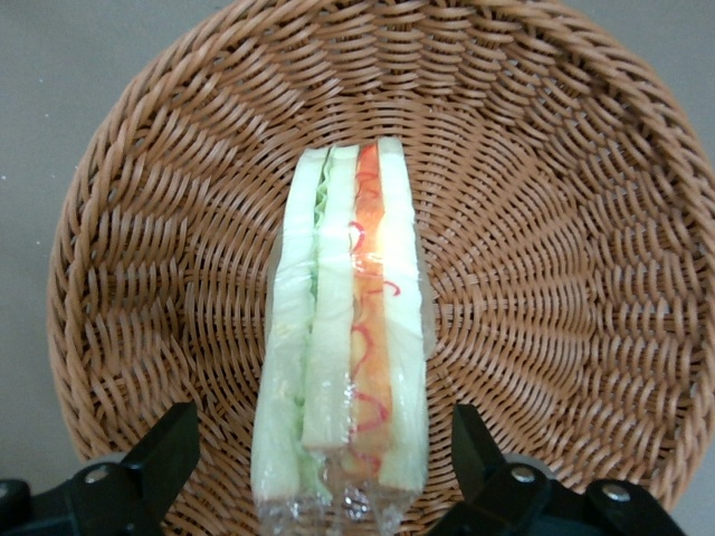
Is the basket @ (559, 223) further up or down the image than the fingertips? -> Up
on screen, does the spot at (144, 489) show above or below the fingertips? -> Below
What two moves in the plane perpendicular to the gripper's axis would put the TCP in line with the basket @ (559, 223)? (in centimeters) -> Right: 11.6 cm / up: 6.7 cm
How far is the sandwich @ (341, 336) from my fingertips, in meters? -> 0.047 m
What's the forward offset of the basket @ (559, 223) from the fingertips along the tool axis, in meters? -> 0.073 m
